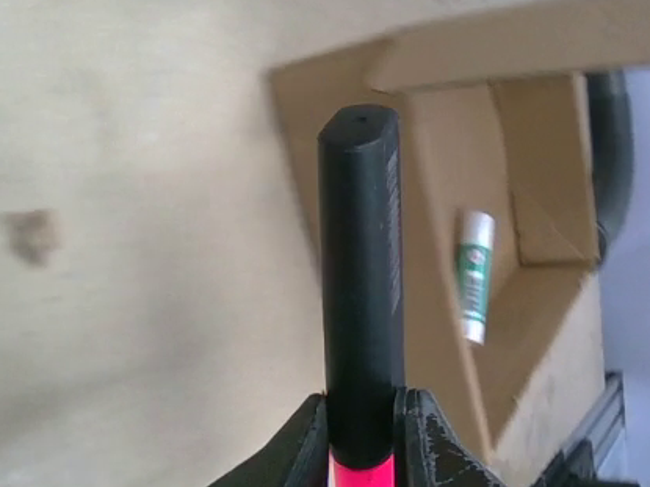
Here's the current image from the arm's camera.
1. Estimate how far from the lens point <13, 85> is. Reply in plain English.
About 19.3 cm from the camera.
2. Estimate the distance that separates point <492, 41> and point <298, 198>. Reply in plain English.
11.9 cm or so.
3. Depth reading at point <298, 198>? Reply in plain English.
Its depth is about 29.2 cm.
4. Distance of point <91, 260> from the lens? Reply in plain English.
Approximately 20.8 cm.
